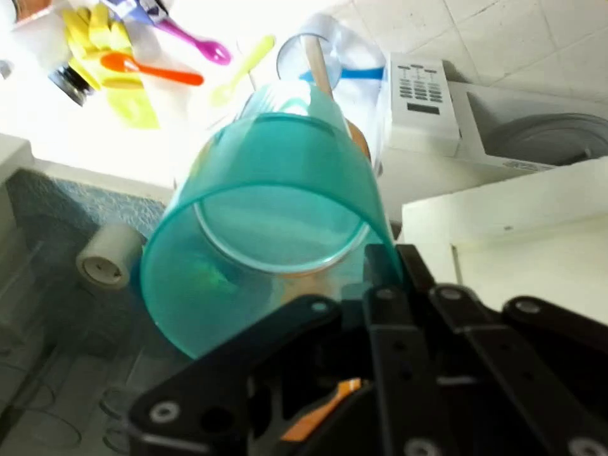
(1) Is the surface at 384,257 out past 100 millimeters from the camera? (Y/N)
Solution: Y
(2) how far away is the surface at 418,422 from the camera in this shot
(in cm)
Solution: 7.4 centimeters
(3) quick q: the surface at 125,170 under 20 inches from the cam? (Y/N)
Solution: N
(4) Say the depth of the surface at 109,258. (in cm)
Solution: 48.0 centimeters
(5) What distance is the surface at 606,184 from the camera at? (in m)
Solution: 0.397 meters
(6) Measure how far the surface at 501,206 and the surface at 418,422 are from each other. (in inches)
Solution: 15.2 inches
